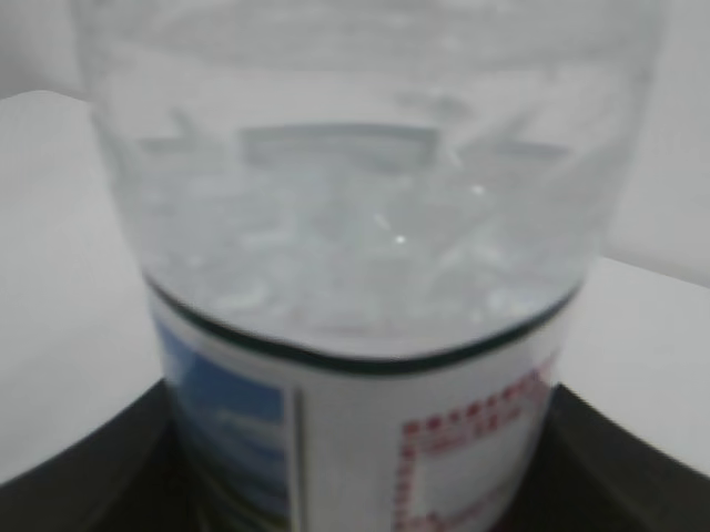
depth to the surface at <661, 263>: 464 mm
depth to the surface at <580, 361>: 380 mm
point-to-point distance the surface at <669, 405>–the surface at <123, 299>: 407 mm
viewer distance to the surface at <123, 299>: 449 mm
